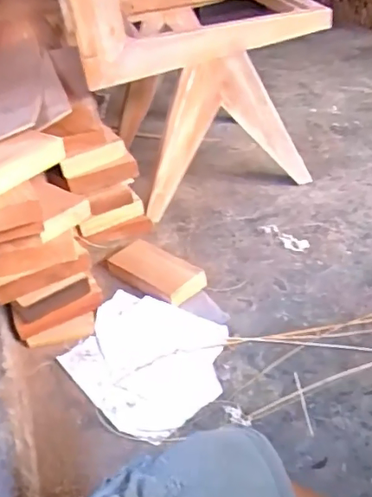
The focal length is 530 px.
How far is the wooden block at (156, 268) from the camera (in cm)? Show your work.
Opposite edges: (116, 252), (197, 293)
Physical size ≈ 20.0 cm
Apparent size = √((197 - 116)² + (293 - 252)²) = 91 px
Depth = focal length × physical size / apparent size = 530 × 20.0 / 91 = 116.5 cm
